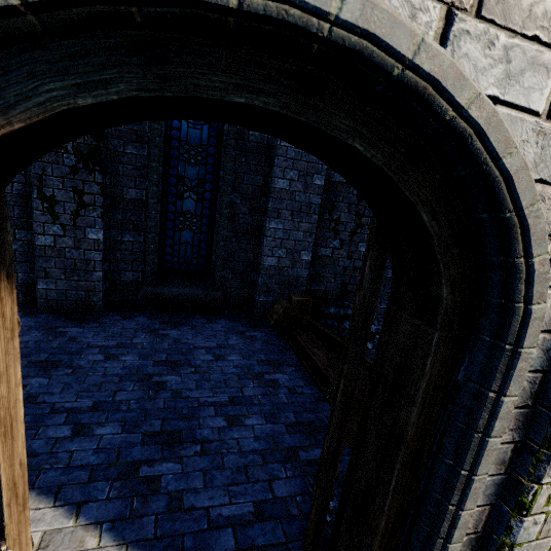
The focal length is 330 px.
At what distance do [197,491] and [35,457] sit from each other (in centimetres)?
145

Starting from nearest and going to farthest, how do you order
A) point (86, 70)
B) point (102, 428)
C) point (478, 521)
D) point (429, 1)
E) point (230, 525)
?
1. point (86, 70)
2. point (429, 1)
3. point (478, 521)
4. point (230, 525)
5. point (102, 428)

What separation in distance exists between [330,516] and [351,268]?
590 cm

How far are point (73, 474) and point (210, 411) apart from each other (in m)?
1.40

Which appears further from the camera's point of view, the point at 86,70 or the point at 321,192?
the point at 321,192

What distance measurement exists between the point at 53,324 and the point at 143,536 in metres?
4.15

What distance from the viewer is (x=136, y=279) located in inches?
246

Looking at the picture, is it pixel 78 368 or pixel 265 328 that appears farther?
pixel 265 328

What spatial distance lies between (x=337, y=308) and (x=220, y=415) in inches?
169

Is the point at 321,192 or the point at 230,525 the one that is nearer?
the point at 230,525

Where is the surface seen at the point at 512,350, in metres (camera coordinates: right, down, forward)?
(0.87, 0.27, 1.18)

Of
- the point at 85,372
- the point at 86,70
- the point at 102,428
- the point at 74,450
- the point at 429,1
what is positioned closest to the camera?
the point at 86,70

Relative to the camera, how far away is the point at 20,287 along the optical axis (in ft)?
19.0

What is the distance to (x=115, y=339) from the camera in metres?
5.10

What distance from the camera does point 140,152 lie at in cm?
577

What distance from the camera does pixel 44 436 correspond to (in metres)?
3.05

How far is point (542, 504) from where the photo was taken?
152 cm

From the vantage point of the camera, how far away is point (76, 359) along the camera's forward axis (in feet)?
14.5

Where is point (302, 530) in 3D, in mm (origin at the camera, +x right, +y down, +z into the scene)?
(211, 1999, 2476)

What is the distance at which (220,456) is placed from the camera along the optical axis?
10.1 feet

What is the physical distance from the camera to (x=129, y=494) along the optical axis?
2.58 meters

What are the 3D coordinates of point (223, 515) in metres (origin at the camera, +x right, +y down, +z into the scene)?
(-0.41, 1.90, 2.51)

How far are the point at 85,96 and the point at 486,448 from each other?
5.76 ft
